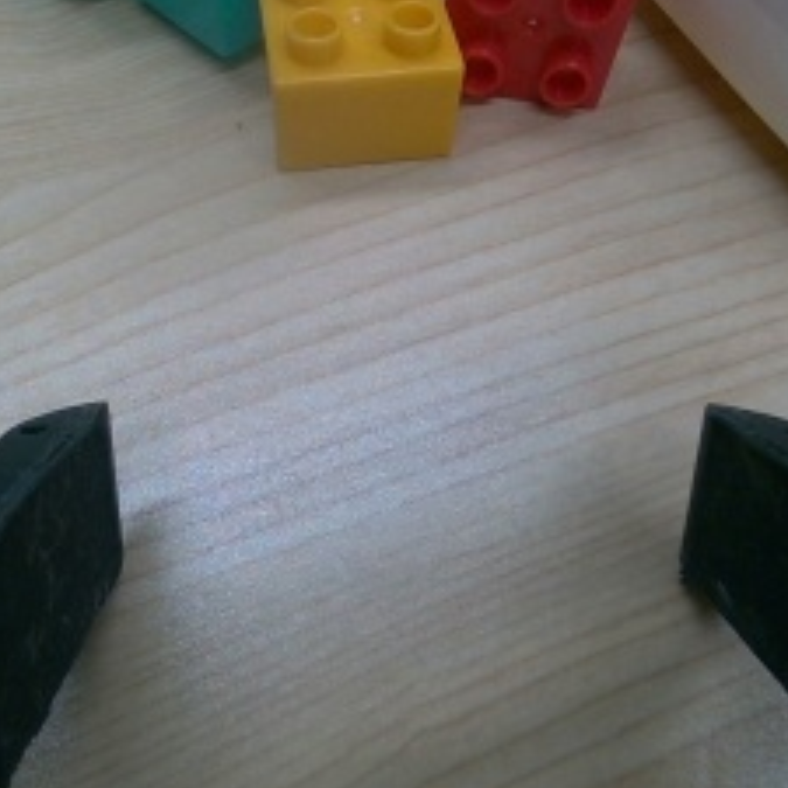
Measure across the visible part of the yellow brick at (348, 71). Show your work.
True size ~ 3.1 cm
Edges: (271, 79), (460, 61)
Apparent size = sqrt((460 - 271)**2 + (79 - 61)**2) = 190 px
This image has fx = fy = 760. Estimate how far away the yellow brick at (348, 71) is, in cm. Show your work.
Distance = focal length * true size / apparent size = 760 * 3.1 / 190 = 12.4 cm
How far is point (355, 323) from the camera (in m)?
0.12
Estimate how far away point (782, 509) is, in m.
0.07
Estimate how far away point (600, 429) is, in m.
0.11
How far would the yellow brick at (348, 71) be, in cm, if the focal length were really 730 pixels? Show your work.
Distance = focal length * true size / apparent size = 730 * 3.1 / 190 = 11.9 cm
